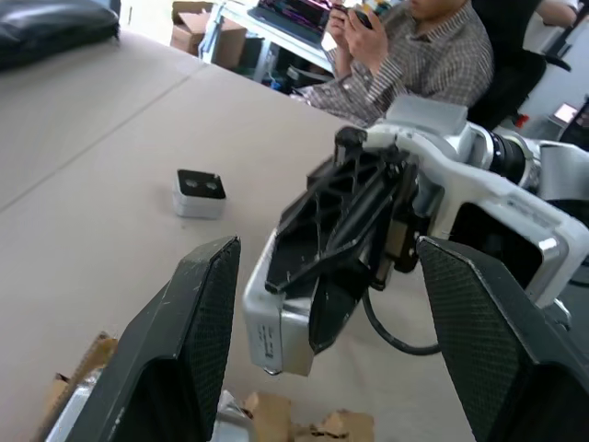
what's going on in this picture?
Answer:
a wrist or gripper camera looks past two black fingers at a white and black robotic gripper over a pale tabletop, with someone in a checked shirt sitting in the background.
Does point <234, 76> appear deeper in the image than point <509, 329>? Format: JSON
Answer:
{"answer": true}
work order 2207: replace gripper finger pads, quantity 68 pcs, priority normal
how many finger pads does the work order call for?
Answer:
68 pcs
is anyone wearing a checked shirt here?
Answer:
yes, someone in the background
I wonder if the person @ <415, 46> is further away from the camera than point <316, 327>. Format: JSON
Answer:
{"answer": true}
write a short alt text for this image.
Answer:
a robotic gripper hovers over a light tabletop, framed by two dark gripper fingers.
